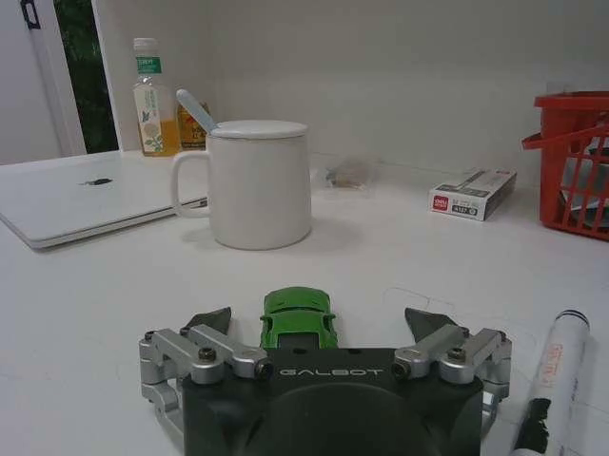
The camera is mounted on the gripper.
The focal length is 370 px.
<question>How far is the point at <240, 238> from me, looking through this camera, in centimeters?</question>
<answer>30.6 centimeters.</answer>
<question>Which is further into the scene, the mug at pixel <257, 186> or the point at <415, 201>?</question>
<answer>The point at <415, 201>.</answer>
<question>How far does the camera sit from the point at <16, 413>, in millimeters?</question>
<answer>159 millimeters.</answer>
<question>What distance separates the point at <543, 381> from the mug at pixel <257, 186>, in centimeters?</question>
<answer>21.4 centimeters.</answer>
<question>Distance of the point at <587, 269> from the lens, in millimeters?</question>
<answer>272 millimeters.</answer>
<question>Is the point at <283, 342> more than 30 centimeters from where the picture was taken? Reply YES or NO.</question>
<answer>NO.</answer>
